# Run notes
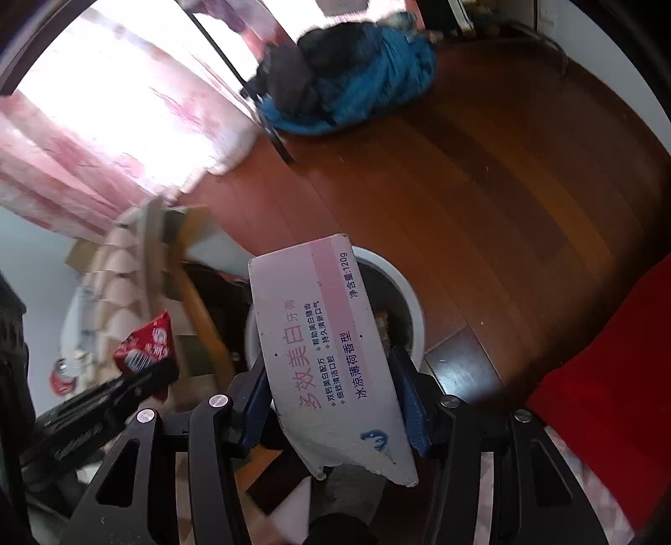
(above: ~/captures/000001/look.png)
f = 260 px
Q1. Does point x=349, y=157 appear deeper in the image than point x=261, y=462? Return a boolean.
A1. true

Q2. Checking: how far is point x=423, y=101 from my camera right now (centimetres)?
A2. 68.2 cm from the camera.

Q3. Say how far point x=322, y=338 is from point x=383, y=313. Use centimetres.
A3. Estimated: 38.8 cm.

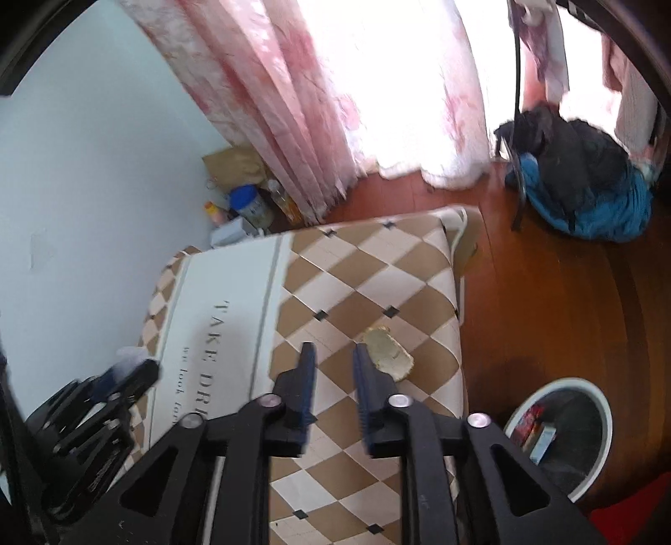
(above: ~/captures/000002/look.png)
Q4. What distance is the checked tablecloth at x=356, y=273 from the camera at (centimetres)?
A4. The camera is 30.9 cm from the checked tablecloth at x=356, y=273.

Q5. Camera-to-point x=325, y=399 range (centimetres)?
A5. Point x=325, y=399 sits about 25.2 cm away.

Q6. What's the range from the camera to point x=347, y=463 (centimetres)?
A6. Around 21.2 cm.

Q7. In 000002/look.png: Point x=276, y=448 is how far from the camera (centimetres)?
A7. Somewhere near 6.6 cm.

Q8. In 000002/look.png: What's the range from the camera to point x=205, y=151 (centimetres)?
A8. Somewhere near 94.3 cm.

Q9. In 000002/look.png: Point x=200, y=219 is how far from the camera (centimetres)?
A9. It's 97.9 cm away.

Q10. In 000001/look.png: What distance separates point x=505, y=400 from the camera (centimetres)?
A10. I'd say 43.2 cm.

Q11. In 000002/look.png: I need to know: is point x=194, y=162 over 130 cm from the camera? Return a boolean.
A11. false

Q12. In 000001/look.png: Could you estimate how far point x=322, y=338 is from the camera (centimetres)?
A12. The camera is 11.2 cm from point x=322, y=338.

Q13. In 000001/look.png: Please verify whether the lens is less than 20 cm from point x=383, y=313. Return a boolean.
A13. false

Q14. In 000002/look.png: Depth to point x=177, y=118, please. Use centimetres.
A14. Close to 77.9 cm.

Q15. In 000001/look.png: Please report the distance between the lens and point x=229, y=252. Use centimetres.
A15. 61.5 cm, roughly.

